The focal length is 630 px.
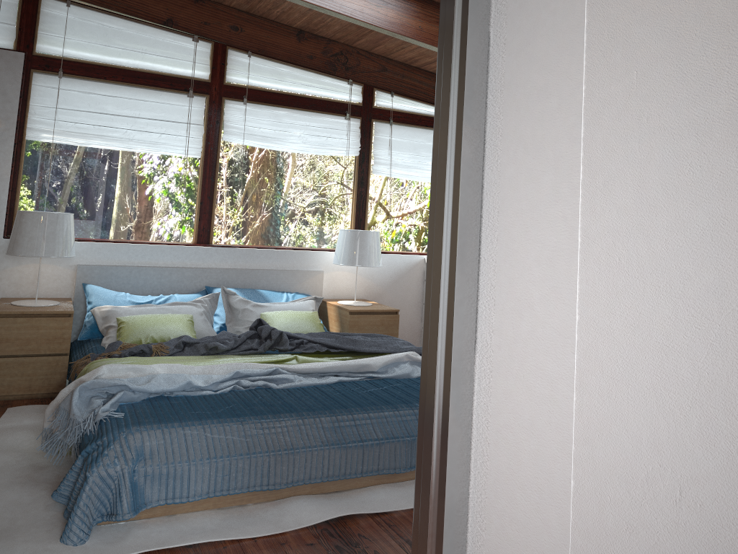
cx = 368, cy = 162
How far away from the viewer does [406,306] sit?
5607 mm

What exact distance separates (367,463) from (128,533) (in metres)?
0.98

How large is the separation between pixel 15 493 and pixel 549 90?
102 inches

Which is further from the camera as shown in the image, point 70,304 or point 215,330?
point 215,330

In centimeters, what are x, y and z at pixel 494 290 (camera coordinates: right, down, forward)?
(21, 21, 105)

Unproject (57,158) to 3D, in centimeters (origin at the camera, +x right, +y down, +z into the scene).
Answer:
(-225, -3, 455)

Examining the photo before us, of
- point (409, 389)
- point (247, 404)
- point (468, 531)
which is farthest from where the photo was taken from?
point (409, 389)

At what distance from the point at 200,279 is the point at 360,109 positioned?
2.03 metres

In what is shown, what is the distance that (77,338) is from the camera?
4.38 metres

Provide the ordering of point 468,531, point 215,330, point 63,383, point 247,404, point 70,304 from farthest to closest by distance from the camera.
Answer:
point 215,330 → point 70,304 → point 63,383 → point 247,404 → point 468,531

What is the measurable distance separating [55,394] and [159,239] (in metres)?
1.35

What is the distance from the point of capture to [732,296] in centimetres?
69

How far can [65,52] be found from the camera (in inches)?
180

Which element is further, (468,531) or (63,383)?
(63,383)

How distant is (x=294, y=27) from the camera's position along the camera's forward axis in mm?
5450

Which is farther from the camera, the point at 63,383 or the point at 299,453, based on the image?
the point at 63,383

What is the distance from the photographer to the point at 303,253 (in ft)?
17.1

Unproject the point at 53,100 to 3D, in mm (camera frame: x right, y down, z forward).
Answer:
(-2273, -448, 4532)

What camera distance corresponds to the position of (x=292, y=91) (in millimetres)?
5346

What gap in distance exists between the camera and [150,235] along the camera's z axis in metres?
4.80

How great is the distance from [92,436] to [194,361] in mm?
780

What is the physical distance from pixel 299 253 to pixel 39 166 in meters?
2.04

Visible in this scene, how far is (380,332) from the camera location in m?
4.77
